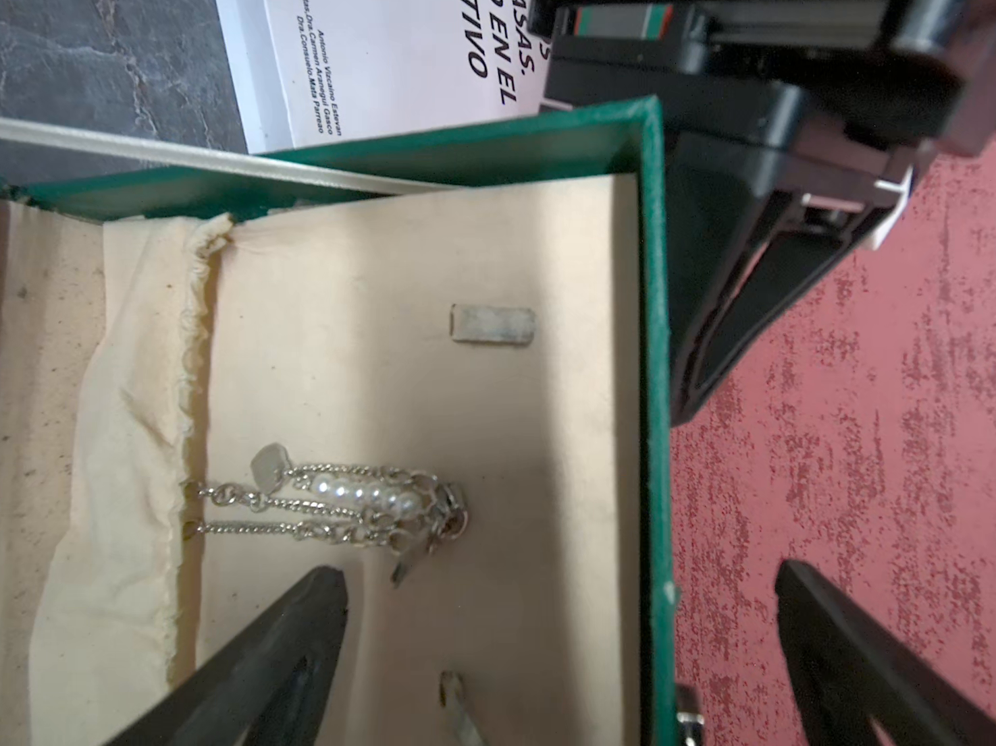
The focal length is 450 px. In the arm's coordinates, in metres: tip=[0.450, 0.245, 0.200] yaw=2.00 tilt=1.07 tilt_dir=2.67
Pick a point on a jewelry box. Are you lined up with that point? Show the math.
Jewelry box: at (653, 286)
Going straight down, the gripper lands at: (549, 588)
Error right in the image ≈ -0.006 m, after correcting for the viewing angle (in raw pixels, the point is right of the landing spot)
Error up in the image ≈ 0.057 m
Image right, in the arm's axes = (cos(yaw), sin(yaw)) = (cos(2.00), sin(2.00)) = (-0.416, 0.909)
Image up, in the arm's axes = (-sin(yaw), cos(yaw)) = (-0.909, -0.416)
Move = error right * image right + error up * image up = -0.006 * (-0.416, 0.909) + 0.057 * (-0.909, -0.416) = (-0.049, -0.029) m
Goal = tip + move = (0.450, 0.245) + (-0.049, -0.029) = (0.401, 0.216) m
Distance to move = sqrt((-0.049)^2 + (-0.029)^2) = 0.057 m
Lined up (within 0.02 m)? 0.057 >= 0.02, so no
